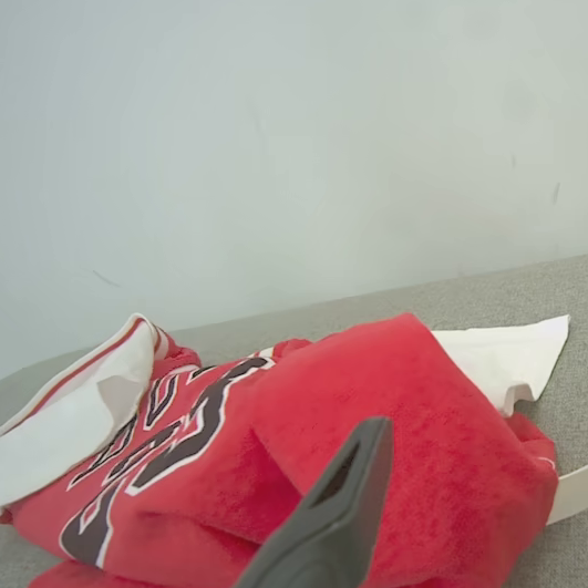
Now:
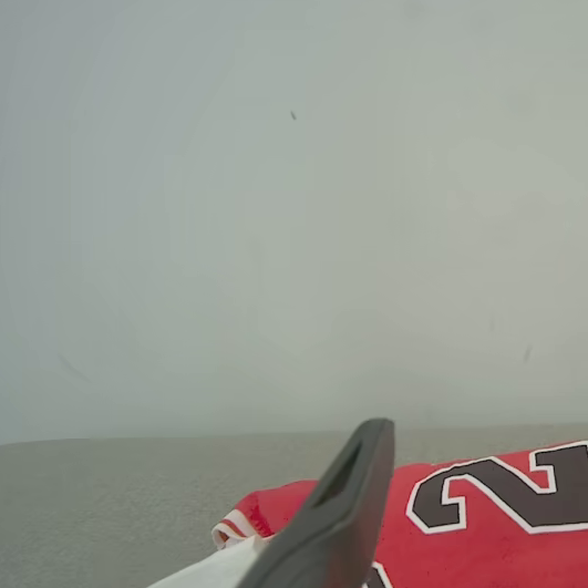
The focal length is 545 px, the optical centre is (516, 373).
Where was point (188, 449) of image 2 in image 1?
[227, 326]
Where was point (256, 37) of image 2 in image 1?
out of view
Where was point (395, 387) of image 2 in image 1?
[424, 252]
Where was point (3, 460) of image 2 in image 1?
[58, 364]
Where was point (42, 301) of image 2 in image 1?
[64, 215]
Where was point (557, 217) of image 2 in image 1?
[572, 24]
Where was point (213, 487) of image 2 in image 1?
[253, 350]
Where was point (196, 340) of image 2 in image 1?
[218, 231]
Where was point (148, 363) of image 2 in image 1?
[178, 263]
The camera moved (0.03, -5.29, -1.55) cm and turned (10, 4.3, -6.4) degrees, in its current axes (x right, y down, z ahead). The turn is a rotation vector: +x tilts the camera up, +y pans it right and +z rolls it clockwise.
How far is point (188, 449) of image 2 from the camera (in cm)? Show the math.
Match in image 1: (227, 326)
Lens distortion: small
Without the rotation = (227, 326) rotated by (-10, -4.3, 6.4) degrees = (176, 386)
Parallax in y = 386 − 449 = -63 px
Pixels from centre = 386 − 373 = 13 px
Depth = (focal length × move down − pixels from centre × move ahead) ÷ parallax = (545 × (-5.29) − 13 × (-1.55)) ÷ (-63) = (-2883.05 − (-20.15)) ÷ (-63) = -2862.9 ÷ (-63) = 45.4 cm
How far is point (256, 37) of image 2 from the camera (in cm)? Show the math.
Match in image 1: out of view, so can't triangulate
Depth ≈ 45.0 cm
